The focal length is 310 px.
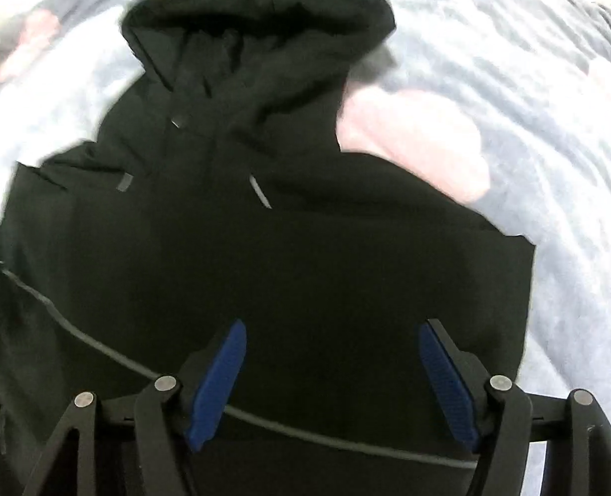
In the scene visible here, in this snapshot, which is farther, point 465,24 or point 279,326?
point 465,24

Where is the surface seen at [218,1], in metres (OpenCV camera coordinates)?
(-0.087, -0.226, 0.208)

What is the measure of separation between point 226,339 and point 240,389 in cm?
6.9

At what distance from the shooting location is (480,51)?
0.824 ft

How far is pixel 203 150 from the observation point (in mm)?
201

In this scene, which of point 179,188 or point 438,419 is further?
point 179,188

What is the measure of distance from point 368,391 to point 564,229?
19.3 centimetres

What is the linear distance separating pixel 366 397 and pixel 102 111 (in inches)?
14.55

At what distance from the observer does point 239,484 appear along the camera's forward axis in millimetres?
128

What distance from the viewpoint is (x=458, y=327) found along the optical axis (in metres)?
0.15

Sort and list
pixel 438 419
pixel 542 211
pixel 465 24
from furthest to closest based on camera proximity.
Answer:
pixel 465 24, pixel 542 211, pixel 438 419

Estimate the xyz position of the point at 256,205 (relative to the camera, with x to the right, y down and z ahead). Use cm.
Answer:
(-3.1, -2.6, 18.8)

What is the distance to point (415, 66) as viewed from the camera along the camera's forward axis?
0.25 meters

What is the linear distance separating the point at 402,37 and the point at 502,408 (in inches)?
13.85

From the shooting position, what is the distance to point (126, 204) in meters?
0.20

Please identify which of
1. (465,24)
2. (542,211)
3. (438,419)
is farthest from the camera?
(465,24)

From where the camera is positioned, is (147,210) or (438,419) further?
(147,210)

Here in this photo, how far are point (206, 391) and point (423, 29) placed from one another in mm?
391

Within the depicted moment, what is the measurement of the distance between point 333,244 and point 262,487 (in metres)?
0.14

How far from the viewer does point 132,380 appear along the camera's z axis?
154 millimetres

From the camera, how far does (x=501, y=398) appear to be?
0.201ft

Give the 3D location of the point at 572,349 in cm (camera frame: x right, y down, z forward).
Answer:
(20.5, 8.1, 16.1)

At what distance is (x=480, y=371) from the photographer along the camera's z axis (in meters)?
0.07
